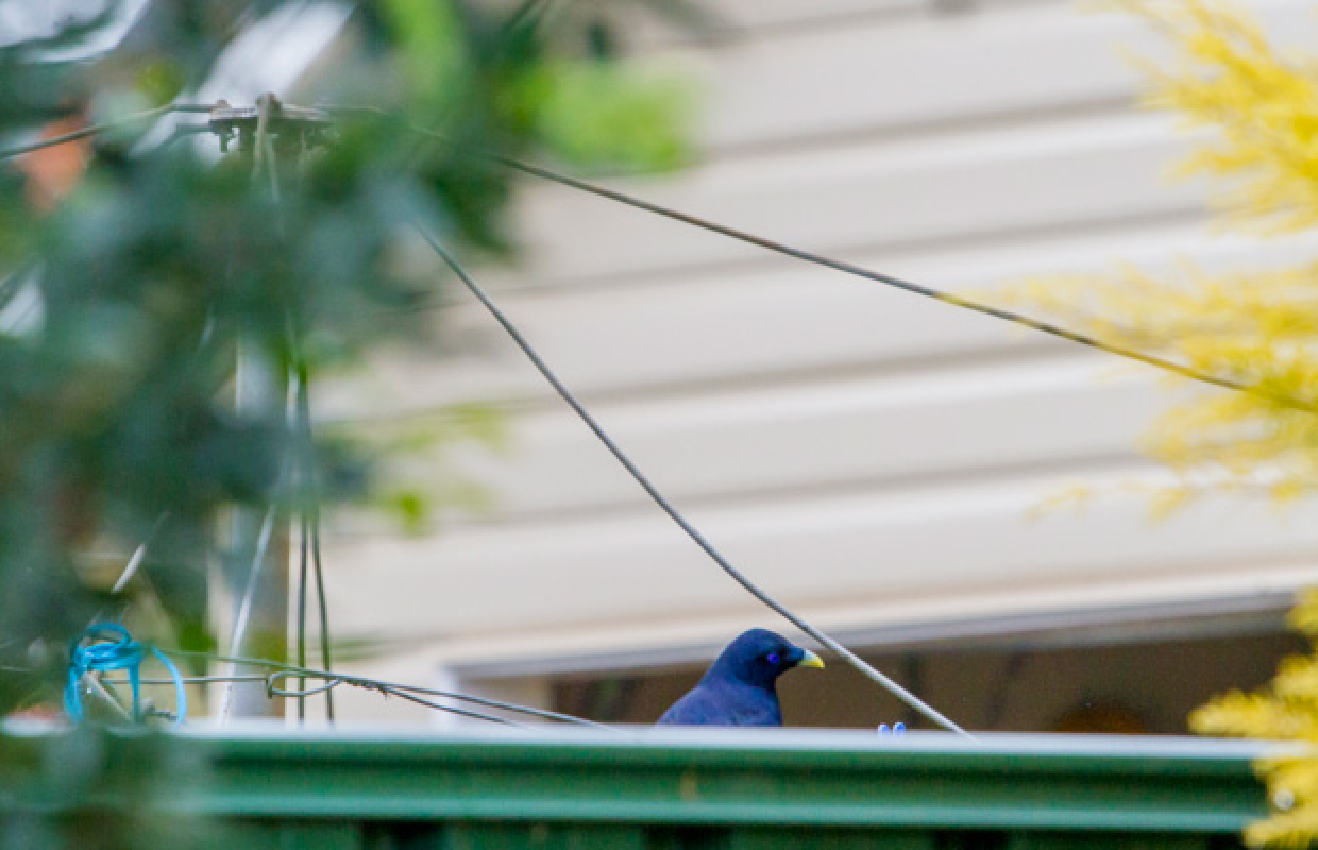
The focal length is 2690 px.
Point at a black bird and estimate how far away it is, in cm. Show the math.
Location: (740, 685)
Edge pixels: (660, 723), (798, 647)
Size in pixels = √((798 - 660)² + (723 - 647)²) = 158 px
Physical size ≈ 16.5 cm
Depth = focal length × physical size / size in pixels = 2690 × 16.5 / 158 = 280.9 cm
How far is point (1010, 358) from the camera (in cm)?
284.2
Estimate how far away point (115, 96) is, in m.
1.153
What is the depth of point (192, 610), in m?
1.173
